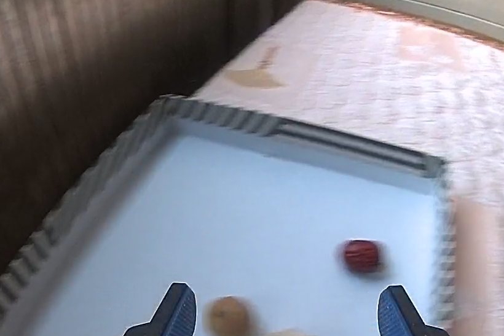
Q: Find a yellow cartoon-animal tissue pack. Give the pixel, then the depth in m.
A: Not in the image
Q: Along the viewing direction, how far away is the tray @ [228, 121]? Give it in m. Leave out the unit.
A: 0.285
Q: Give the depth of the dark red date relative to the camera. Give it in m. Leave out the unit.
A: 0.214
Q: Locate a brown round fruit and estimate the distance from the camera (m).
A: [232, 319], 0.178 m
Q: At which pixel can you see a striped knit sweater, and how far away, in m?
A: Not found
